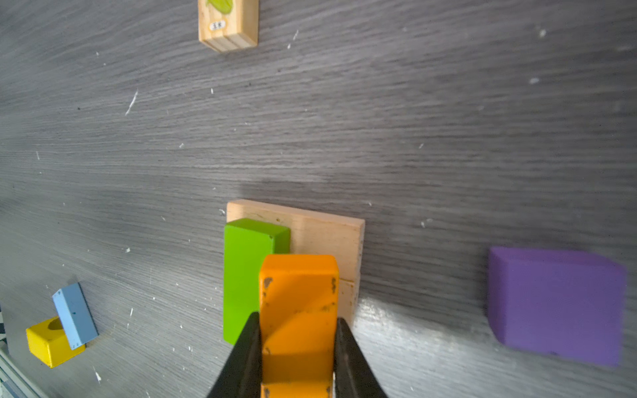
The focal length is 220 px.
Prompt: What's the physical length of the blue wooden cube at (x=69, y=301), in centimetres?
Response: 6.0

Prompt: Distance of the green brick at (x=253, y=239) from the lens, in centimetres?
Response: 10.4

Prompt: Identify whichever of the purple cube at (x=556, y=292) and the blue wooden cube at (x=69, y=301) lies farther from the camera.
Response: blue wooden cube

